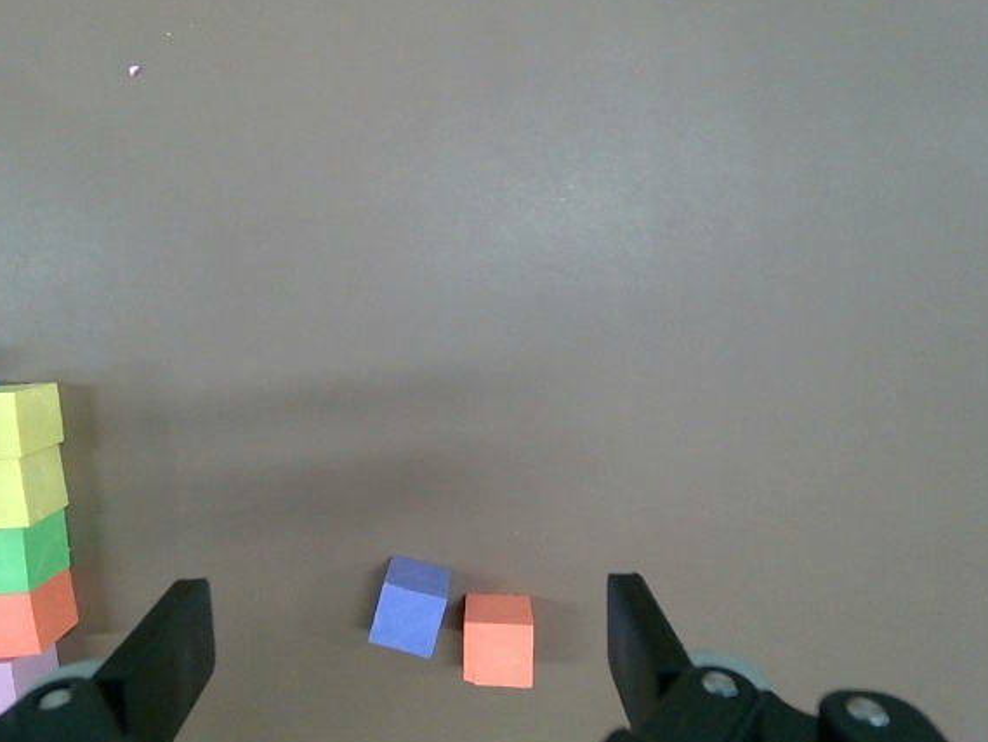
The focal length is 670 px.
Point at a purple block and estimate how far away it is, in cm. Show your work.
Position in the image: (419, 588)
Opposite edges: (400, 649), (423, 564)
Span in the image = √((423 - 400)² + (649 - 564)²) = 88 px
Real span ≈ 7.7 cm
Depth = focal length · real span / span in the image = 670 · 7.7 / 88 = 58.6 cm
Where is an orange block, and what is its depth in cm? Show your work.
Position in the image: (499, 619)
Opposite edges: (464, 640), (533, 640)
Span in the image = 533 - 464 = 69 px
Real span ≈ 6.2 cm
Depth = focal length · real span / span in the image = 670 · 6.2 / 69 = 60.2 cm
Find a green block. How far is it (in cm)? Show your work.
Position in the image: (9, 562)
Opposite edges: (10, 528), (25, 591)
Span in the image = √((25 - 10)² + (591 - 528)²) = 65 px
Real span ≈ 5.8 cm
Depth = focal length · real span / span in the image = 670 · 5.8 / 65 = 59.8 cm
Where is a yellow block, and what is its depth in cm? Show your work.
Position in the image: (6, 423)
Opposite edges: (3, 386), (11, 457)
Span in the image = √((11 - 3)² + (457 - 386)²) = 71 px
Real span ≈ 6.3 cm
Depth = focal length · real span / span in the image = 670 · 6.3 / 71 = 59.5 cm
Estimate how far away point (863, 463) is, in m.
0.628
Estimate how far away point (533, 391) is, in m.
0.631
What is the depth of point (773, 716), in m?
0.102
